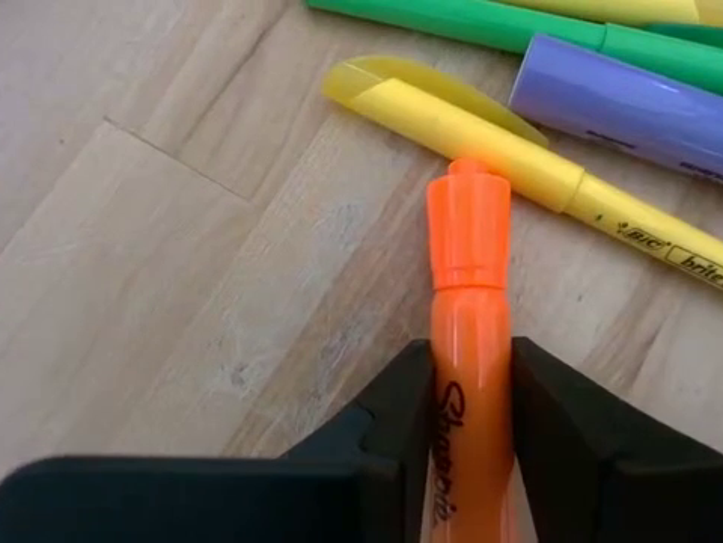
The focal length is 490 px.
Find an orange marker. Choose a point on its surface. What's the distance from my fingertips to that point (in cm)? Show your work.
Where the fingertips would meet: pixel (463, 356), depth ≈ 10.9 cm
Orange marker: pixel (469, 196), depth ≈ 9.4 cm
Ahead = object depth − fingertip depth = 9.4 − 10.9 = -1.5 cm
Right of the fingertips ≈ 0.0 cm
Down from the fingertips ≈ -3.3 cm
Distance = √(ahead² + right² + down²) = √((-1.5)² + 0.0² + (-3.3)²) = 3.6 cm
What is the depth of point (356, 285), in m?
0.102
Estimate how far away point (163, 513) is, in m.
0.037
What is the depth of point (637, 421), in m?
0.067
